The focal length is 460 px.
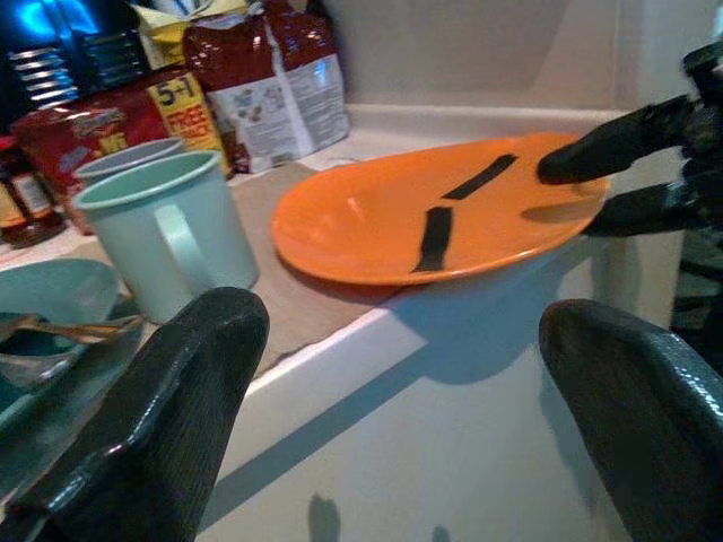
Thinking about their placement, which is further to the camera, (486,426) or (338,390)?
(486,426)

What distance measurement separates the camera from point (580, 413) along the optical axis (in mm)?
87

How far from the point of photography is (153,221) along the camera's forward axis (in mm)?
222

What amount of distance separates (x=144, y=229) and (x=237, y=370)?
0.169 meters

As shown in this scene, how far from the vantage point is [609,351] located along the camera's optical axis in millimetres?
76

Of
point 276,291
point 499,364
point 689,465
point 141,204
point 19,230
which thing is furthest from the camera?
point 19,230

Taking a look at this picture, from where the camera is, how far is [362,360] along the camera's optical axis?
8.97 inches

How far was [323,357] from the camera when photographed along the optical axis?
0.707 ft

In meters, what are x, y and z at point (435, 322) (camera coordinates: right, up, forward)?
(0.037, -0.026, 0.249)

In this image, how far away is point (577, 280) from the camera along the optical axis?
1.138ft

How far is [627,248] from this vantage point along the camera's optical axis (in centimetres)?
36.0

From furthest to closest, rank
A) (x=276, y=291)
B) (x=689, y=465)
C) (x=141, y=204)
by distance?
1. (x=276, y=291)
2. (x=141, y=204)
3. (x=689, y=465)

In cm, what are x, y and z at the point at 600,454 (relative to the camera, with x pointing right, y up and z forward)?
(4.2, -3.2, 8.1)

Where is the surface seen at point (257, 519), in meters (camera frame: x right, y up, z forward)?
(-0.060, -0.134, 0.248)

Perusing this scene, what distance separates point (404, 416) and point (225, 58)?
15.94 inches

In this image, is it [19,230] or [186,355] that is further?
[19,230]

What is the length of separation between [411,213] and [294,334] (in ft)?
0.416

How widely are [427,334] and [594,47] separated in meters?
0.224

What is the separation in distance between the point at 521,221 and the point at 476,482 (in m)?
0.232

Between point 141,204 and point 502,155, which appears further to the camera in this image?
point 502,155

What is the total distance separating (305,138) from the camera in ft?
1.744

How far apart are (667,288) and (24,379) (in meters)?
0.490

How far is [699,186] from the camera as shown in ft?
0.620
